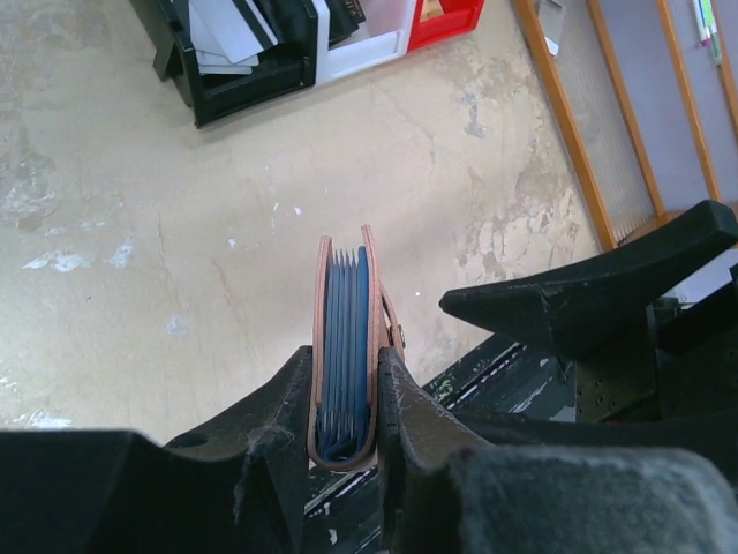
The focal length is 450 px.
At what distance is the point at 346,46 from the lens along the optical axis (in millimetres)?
419

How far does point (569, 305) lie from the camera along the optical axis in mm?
207

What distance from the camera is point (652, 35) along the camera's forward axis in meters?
0.667

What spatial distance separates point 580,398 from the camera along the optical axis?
221mm

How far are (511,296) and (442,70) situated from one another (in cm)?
42.2

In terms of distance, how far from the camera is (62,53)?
33.7 centimetres

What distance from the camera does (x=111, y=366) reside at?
34.6cm

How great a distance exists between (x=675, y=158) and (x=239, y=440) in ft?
2.832

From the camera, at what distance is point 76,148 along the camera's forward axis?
340mm

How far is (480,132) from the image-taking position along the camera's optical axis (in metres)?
0.573

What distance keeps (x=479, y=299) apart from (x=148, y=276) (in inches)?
10.84

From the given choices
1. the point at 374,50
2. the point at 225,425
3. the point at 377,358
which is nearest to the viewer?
the point at 225,425

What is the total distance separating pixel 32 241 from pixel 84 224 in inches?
1.39

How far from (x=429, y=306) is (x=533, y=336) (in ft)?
0.951

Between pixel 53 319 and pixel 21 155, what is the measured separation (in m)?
0.121

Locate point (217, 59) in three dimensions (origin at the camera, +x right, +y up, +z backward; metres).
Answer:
(-0.134, 0.188, -0.378)

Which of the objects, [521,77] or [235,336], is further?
[521,77]

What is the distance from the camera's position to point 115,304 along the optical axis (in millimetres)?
349

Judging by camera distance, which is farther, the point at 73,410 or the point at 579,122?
the point at 579,122

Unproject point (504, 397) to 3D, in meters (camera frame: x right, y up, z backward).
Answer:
(0.166, -0.149, -0.572)

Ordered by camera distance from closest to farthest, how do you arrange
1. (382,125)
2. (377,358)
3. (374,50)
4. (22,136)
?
(377,358) → (22,136) → (374,50) → (382,125)

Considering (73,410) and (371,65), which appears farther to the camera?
(371,65)

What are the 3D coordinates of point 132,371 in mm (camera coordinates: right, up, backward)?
(-193, -71, -354)
